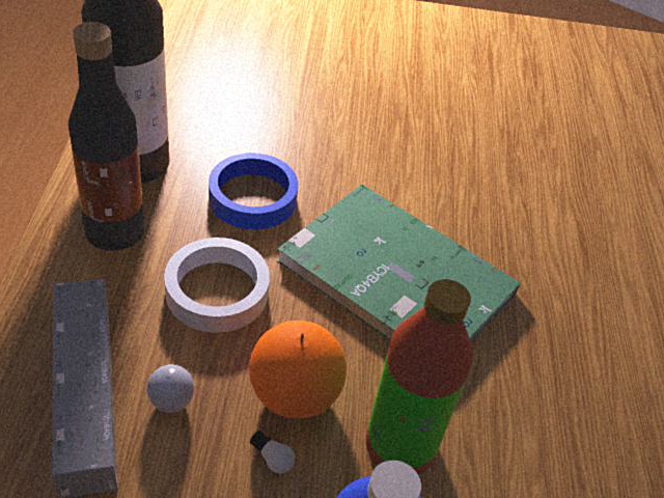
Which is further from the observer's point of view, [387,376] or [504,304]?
[504,304]

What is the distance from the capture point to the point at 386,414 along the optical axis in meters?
0.646

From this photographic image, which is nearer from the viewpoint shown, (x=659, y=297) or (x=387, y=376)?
(x=387, y=376)

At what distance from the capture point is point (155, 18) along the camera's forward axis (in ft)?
2.546

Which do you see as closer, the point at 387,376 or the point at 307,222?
the point at 387,376

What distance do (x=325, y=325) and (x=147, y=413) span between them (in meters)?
0.185

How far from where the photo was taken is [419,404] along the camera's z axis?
61.4 centimetres

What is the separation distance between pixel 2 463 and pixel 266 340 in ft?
0.757

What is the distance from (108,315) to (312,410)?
21.6 centimetres

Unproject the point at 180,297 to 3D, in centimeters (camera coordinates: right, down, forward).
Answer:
(-14.0, 4.4, 76.4)

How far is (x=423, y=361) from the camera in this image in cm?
58.8

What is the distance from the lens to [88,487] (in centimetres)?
64.1

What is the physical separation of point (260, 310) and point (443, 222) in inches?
9.33

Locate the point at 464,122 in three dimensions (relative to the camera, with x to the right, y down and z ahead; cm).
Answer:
(16.2, -15.5, 103.1)

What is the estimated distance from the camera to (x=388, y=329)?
78.1 centimetres

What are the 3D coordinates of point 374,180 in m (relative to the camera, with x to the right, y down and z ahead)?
(0.047, -0.078, 0.941)

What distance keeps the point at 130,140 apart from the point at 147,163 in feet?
0.451

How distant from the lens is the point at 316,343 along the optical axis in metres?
0.682

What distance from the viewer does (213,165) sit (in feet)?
3.047

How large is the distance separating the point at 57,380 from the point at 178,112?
41.5 centimetres

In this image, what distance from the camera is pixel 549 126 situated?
104.4cm
